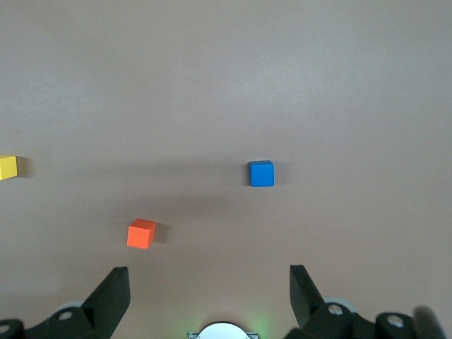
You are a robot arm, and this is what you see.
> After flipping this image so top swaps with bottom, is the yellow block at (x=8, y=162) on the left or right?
Left.
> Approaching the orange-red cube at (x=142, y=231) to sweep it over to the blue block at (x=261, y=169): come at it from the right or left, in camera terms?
Left.
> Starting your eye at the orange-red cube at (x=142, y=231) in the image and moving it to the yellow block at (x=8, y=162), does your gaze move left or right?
Left.
